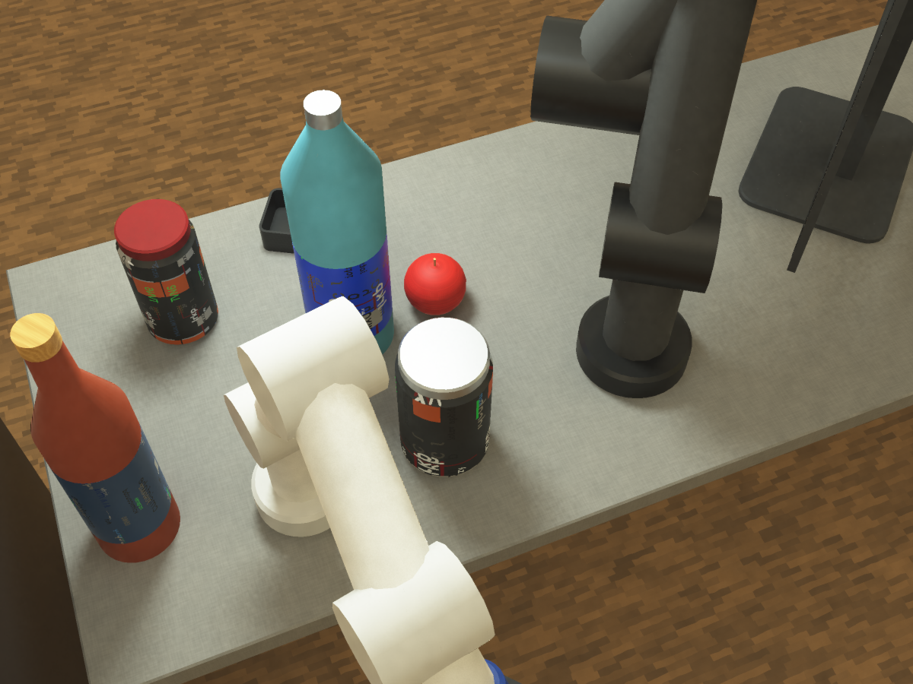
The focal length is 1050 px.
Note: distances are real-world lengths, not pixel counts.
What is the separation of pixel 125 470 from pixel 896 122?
0.980 meters

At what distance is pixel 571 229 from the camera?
1180 mm

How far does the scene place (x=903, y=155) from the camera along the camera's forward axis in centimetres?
123.8

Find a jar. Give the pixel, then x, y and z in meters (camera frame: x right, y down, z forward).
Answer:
(444,396), at (-0.010, 0.046, 0.882)

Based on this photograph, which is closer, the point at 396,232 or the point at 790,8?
the point at 396,232

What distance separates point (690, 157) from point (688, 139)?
0.70 inches

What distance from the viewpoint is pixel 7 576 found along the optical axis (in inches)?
44.16

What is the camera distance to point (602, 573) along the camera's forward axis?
5.188 feet

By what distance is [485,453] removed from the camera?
101.1 centimetres

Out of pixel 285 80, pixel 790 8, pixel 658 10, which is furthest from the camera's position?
pixel 790 8

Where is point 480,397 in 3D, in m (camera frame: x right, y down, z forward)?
(0.021, 0.047, 0.902)

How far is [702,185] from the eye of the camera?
86.6 cm

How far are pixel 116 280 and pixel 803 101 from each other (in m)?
0.844

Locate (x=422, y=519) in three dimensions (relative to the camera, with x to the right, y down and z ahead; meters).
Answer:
(-0.031, 0.164, 0.970)

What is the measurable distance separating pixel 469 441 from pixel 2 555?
0.552 m

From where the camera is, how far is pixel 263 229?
1.137m

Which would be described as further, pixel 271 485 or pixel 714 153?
pixel 271 485

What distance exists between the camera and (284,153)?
6.909ft
